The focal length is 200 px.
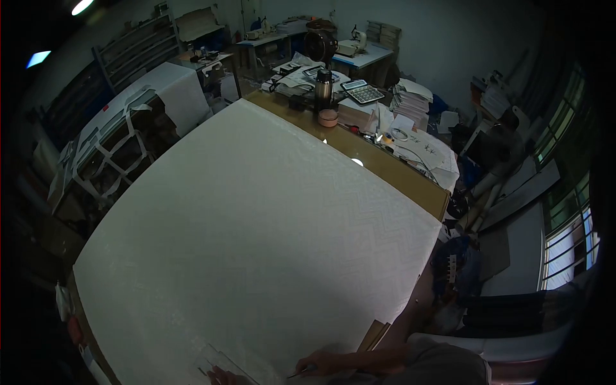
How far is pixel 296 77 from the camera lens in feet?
3.241

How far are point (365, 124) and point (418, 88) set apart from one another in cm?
101.9

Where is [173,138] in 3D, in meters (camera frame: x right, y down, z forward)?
(-1.350, -0.506, 1.643)

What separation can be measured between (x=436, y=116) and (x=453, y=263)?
239.6cm

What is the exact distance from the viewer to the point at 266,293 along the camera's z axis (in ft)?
1.641

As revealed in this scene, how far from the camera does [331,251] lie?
1.915 feet

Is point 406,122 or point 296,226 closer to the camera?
point 296,226

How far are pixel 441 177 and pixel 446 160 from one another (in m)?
0.143

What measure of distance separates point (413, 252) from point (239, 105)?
1064 mm

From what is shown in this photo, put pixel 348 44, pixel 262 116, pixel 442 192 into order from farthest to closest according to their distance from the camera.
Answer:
pixel 348 44
pixel 262 116
pixel 442 192

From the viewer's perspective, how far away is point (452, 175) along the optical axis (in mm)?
776

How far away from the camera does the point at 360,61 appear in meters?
1.865

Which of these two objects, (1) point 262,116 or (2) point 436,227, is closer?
(2) point 436,227

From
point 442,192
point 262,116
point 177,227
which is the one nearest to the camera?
point 177,227

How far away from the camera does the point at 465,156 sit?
75.40 inches

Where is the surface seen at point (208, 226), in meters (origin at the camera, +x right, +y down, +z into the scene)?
(-0.322, 0.129, 0.594)

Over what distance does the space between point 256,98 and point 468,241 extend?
203.0 centimetres

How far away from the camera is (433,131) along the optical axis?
1919 mm

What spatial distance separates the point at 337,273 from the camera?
54.6 centimetres

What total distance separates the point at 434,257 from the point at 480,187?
0.947 metres

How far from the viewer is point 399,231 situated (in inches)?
23.98

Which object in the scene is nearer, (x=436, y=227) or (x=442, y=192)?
(x=436, y=227)

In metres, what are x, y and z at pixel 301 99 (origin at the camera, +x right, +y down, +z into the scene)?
(-0.016, -0.460, 0.961)
